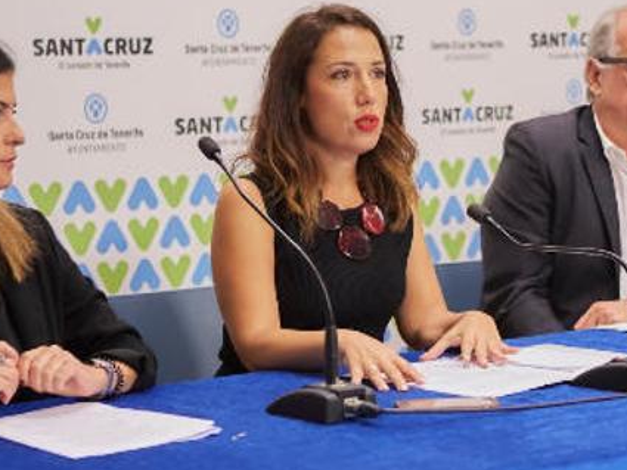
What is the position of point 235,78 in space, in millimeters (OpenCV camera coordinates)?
(-219, -439, 4710)

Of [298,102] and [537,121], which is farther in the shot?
[537,121]

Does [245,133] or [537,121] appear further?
[245,133]

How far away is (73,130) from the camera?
4440mm

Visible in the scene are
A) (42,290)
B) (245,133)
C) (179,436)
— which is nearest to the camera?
(179,436)

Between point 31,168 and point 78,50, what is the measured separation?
0.34 metres

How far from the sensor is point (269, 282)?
3.16 meters

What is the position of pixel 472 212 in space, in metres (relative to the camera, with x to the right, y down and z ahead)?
(0.27, -0.04, 2.86)

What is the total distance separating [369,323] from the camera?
341cm

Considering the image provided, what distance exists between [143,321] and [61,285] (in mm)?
806

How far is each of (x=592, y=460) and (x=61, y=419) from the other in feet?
2.74

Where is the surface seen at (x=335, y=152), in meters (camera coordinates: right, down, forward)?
(0.04, -0.17, 3.38)

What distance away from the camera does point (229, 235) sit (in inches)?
125

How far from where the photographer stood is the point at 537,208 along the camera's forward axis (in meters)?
3.90

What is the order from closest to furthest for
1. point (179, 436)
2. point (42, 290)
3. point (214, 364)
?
point (179, 436) < point (42, 290) < point (214, 364)

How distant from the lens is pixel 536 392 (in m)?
2.60

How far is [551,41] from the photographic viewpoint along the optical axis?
17.6ft

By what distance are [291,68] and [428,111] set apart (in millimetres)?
1763

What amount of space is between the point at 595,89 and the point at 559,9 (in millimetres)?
1420

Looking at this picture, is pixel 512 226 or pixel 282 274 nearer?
pixel 282 274

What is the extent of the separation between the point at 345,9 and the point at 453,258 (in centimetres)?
192

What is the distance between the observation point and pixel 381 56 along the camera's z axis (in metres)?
3.41

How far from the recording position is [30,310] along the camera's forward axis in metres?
2.92
